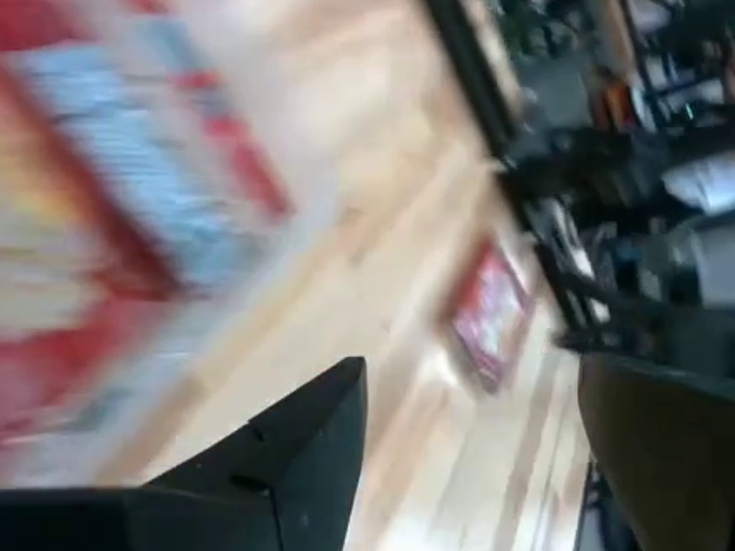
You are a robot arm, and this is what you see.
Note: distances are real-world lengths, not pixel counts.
**Question:** Please estimate how far the spot at pixel 680,148 lies from the spot at pixel 536,394. Reply in plain English.
**Answer:** The spot at pixel 536,394 lies at a distance from the spot at pixel 680,148 of about 13.0 in.

**Question:** I need to know which is nearer the camera, the spot at pixel 457,362 or the spot at pixel 457,42. Reply in plain English.
**Answer:** Comparing how far the spot at pixel 457,362 and the spot at pixel 457,42 are from the camera, the nearer is the spot at pixel 457,362.

**Question:** Looking at this photo, what's the depth of the spot at pixel 144,444? Reply in plain English.
**Answer:** The camera sees the spot at pixel 144,444 at a depth of 11.0 in.

**Question:** closest to cam between the spot at pixel 715,546 and the spot at pixel 67,104? Reply in plain English.
**Answer:** Between the spot at pixel 67,104 and the spot at pixel 715,546, the nearer to the camera turns out to be the spot at pixel 715,546.

